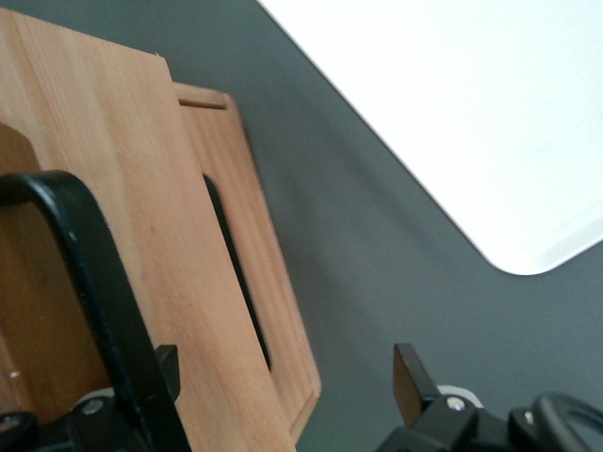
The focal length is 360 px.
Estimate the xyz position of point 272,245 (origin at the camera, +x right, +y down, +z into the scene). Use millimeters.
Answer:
(-35, 20, 382)

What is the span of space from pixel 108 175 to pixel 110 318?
0.08 meters

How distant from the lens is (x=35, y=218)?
127 millimetres

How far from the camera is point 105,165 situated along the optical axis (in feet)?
0.51

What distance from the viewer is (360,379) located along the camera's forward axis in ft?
1.28

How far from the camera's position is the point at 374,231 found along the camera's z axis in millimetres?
347

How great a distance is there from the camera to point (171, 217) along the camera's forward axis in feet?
0.60

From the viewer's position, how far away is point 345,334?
38.6 centimetres

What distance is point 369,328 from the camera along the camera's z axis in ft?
1.22

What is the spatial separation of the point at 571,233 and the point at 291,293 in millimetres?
261

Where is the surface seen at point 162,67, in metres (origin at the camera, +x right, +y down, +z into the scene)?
(-0.079, -0.088, 0.199)

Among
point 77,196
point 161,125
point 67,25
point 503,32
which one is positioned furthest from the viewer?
point 67,25

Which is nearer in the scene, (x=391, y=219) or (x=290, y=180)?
(x=391, y=219)

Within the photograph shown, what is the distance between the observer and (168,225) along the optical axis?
18.0 cm

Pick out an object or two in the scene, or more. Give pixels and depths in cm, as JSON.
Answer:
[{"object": "handle bar", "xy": [89, 265], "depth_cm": 9.8}]

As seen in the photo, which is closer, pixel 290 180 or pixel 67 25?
pixel 290 180

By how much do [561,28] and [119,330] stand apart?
0.33 meters

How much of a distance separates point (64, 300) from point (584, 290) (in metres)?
0.35
